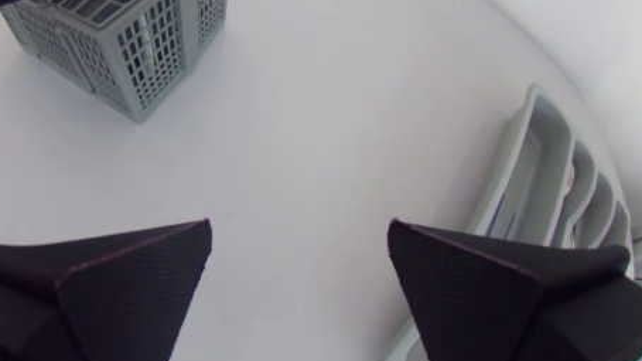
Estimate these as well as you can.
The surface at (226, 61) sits 27.9 centimeters from the camera.
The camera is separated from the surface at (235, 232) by 23.6 centimeters.
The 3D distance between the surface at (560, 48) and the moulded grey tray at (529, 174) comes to 33.0 centimeters.
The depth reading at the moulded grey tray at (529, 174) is 34.0 centimeters.
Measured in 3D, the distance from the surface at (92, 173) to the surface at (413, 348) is 30.4 centimeters.
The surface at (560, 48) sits 45.0 centimeters from the camera.
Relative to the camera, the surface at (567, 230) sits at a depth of 30.6 centimeters.
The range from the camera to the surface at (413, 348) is 24.1 centimeters.
